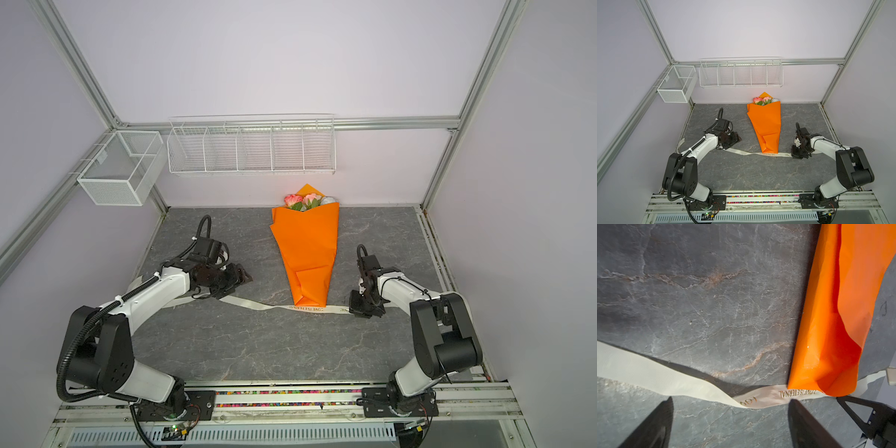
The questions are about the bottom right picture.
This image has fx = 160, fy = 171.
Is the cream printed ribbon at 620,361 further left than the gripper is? yes
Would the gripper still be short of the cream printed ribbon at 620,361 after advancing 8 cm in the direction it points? no
